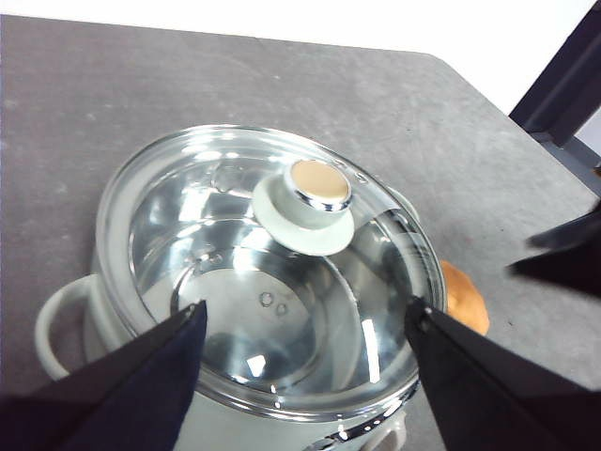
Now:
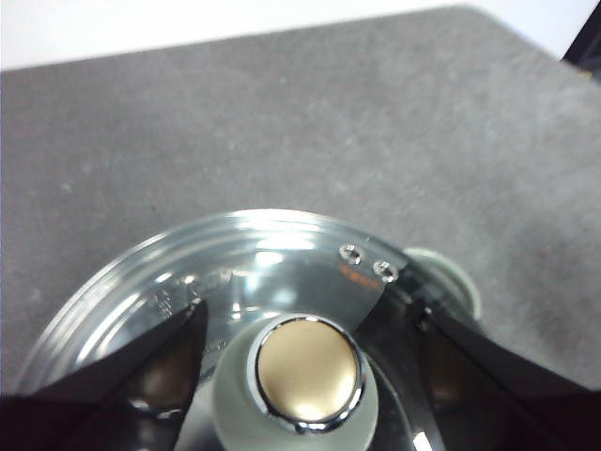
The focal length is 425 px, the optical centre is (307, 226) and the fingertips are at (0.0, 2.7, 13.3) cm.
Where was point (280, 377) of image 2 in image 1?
[304, 180]
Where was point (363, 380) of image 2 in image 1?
[351, 195]
